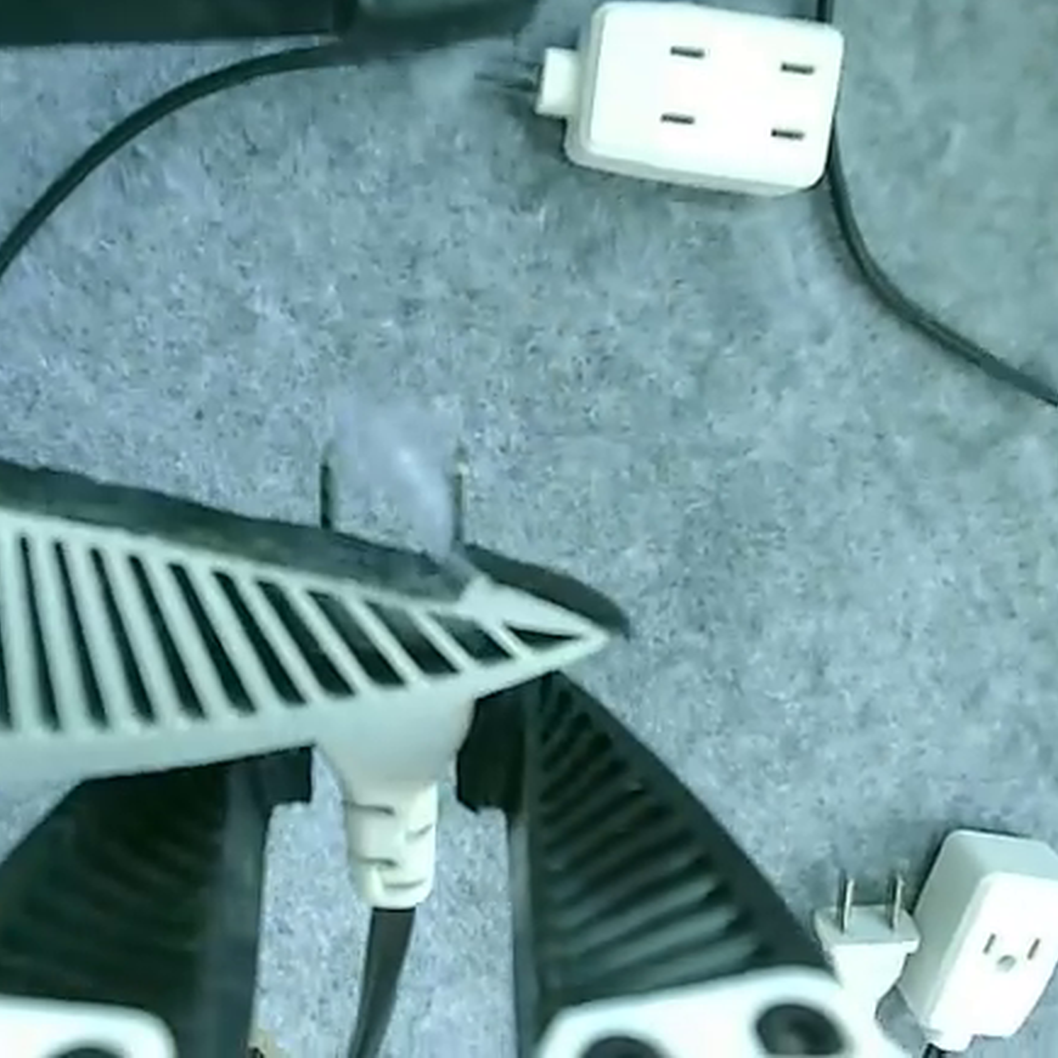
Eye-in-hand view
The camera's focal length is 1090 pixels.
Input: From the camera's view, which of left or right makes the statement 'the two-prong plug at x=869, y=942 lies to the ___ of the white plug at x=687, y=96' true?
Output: right
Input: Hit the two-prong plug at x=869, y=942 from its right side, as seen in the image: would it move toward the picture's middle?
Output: yes
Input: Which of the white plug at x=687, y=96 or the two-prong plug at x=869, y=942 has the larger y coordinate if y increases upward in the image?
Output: the white plug
